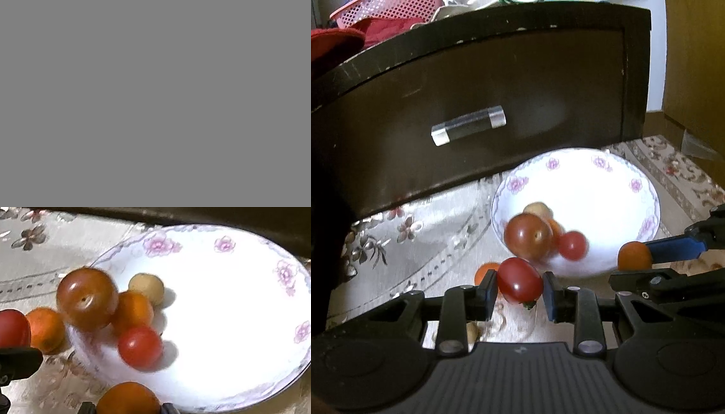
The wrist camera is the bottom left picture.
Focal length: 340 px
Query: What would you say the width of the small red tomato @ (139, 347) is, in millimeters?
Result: 29
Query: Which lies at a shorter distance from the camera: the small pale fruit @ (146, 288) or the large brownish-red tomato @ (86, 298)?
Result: large brownish-red tomato
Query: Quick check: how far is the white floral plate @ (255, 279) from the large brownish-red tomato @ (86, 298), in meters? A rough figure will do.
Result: 0.14
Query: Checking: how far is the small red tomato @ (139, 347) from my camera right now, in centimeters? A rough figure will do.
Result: 21
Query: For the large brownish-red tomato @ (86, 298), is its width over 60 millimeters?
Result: No.
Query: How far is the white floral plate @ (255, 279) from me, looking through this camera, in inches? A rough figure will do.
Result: 10
